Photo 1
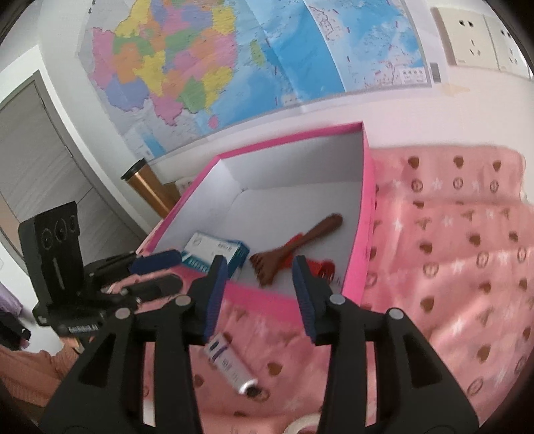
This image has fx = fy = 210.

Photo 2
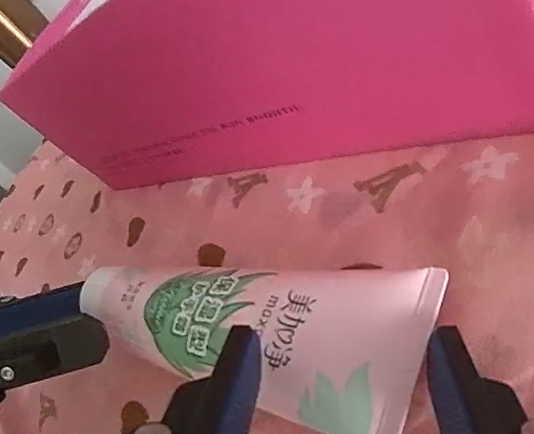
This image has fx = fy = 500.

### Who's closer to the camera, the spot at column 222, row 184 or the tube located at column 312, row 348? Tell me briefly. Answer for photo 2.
Going with the tube located at column 312, row 348.

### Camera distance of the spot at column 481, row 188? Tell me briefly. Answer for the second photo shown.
5.7 in, roughly.

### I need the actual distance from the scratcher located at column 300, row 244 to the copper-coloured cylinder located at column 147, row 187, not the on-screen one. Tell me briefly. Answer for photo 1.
Straight line: 17.1 in.

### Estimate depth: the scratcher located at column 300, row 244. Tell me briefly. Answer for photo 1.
Its depth is about 10.7 in.

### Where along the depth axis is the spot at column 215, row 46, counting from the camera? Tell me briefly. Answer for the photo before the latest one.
Close to 10.4 in.

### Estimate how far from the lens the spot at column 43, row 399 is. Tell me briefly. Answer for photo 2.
Looks like 9.5 in.

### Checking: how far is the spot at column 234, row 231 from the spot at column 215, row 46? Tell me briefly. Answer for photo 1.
I'd say 13.6 in.

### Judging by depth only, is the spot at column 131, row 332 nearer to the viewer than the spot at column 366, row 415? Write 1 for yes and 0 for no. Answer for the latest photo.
0

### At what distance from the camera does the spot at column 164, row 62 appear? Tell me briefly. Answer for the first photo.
Estimated at 12.9 in.

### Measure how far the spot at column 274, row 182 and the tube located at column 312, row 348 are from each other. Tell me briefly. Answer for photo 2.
Roughly 4.2 in.

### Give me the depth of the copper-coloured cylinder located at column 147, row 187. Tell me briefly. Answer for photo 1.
Roughly 19.5 in.

